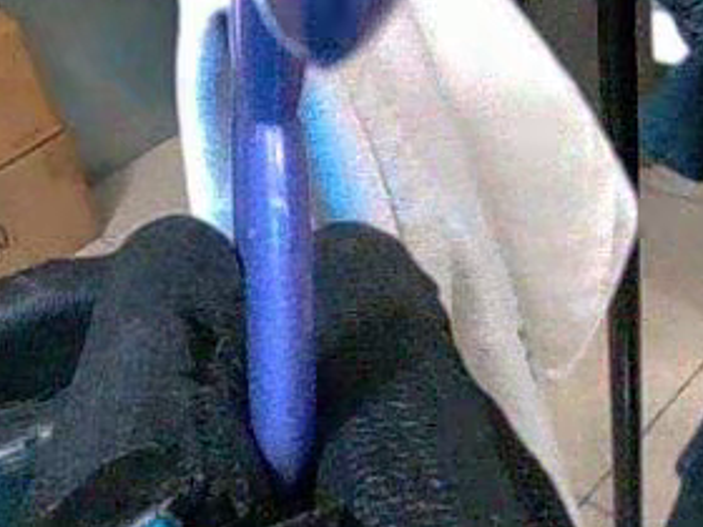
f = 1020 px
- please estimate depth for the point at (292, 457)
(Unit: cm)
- 6.8 centimetres, roughly.
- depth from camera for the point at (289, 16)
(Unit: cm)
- The depth is 6.4 centimetres.
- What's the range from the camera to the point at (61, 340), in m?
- Maybe 0.146 metres.
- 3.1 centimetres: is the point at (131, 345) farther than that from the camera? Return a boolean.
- true
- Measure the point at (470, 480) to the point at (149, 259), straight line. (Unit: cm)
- I get 3.3 centimetres.
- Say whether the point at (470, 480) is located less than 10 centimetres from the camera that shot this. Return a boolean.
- true
